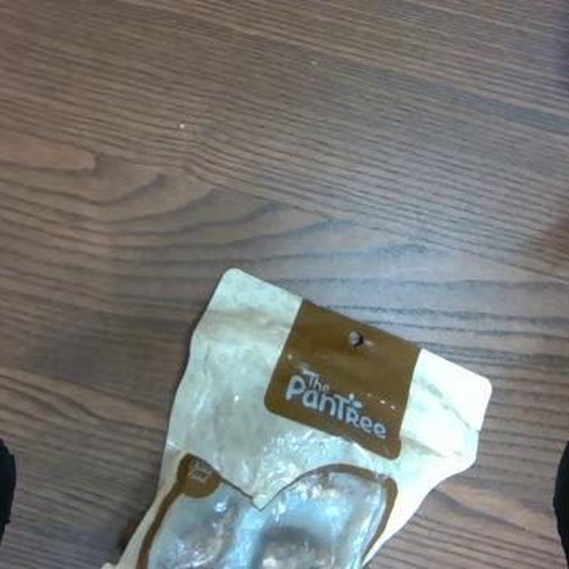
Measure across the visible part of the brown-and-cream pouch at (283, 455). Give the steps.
True size ≈ 13.5 cm
Endpoints: (171, 417), (420, 502)
Apparent size = √((420 - 171)² + (502 - 417)²) = 263 px
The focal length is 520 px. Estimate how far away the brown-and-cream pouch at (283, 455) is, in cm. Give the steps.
Distance from the camera = focal length × true size / apparent size = 520 × 13.5 / 263 = 26.7 cm
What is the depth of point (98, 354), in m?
0.28
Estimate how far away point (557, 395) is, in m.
0.28
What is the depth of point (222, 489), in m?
0.26
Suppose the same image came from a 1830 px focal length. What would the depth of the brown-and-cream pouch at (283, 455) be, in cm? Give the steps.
Distance from the camera = focal length × true size / apparent size = 1830 × 13.5 / 263 = 93.9 cm
